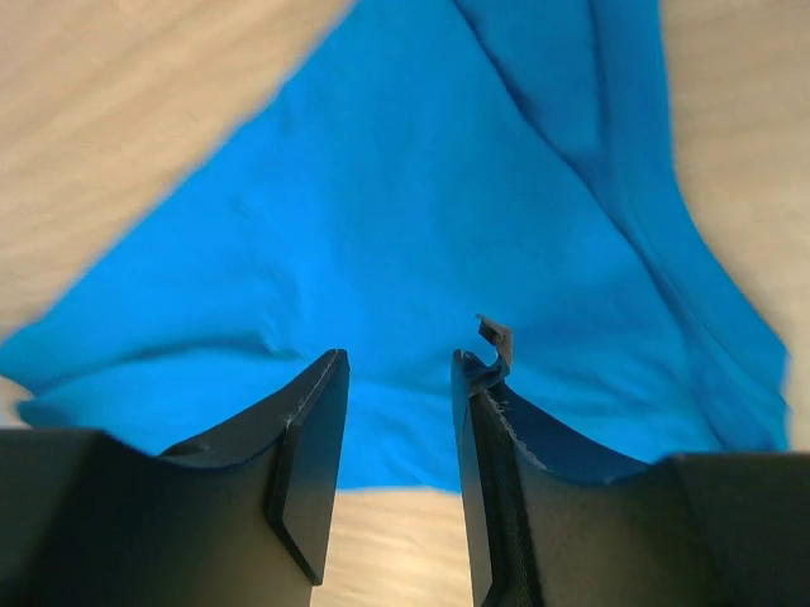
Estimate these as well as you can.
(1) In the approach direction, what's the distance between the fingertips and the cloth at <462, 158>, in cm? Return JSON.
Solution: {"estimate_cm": 9}
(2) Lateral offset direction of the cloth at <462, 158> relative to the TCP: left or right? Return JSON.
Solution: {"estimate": "right"}
